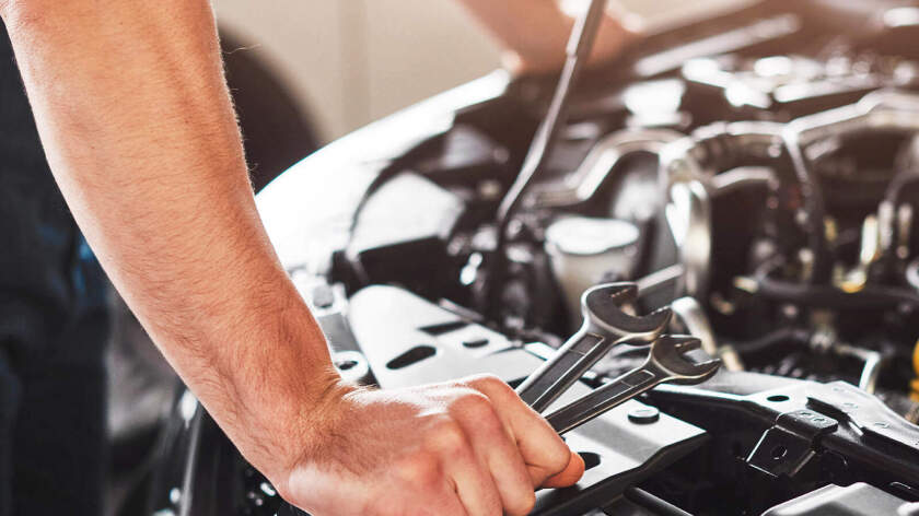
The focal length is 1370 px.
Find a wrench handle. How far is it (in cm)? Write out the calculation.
Position in the image: (605, 398)
Endpoints: (553, 425), (661, 372)
Size in pixels = sqrt((661 - 553)^2 + (425 - 372)^2) = 120 px
True size: about 5.5 cm
Distance = focal length * true size / size in pixels = 1370 * 5.5 / 120 = 62.8 cm
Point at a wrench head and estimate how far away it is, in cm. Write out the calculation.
Position in the image: (619, 319)
Endpoints: (581, 296), (663, 330)
Size in pixels = sqrt((663 - 581)^2 + (330 - 296)^2) = 89 px
True size: about 4.3 cm
Distance = focal length * true size / size in pixels = 1370 * 4.3 / 89 = 66.2 cm
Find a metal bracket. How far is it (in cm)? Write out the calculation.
Position in the image: (790, 443)
Endpoints: (755, 468), (826, 415)
Size in pixels = sqrt((826 - 755)^2 + (468 - 415)^2) = 89 px
True size: about 4.0 cm
Distance = focal length * true size / size in pixels = 1370 * 4.0 / 89 = 61.6 cm
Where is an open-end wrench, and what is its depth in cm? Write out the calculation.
Position in the image: (638, 382)
Endpoints: (550, 423), (719, 360)
Size in pixels = sqrt((719 - 550)^2 + (423 - 360)^2) = 180 px
True size: about 8.5 cm
Distance = focal length * true size / size in pixels = 1370 * 8.5 / 180 = 64.7 cm
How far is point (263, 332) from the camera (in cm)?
61.5
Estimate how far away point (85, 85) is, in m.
0.608
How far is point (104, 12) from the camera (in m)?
0.608
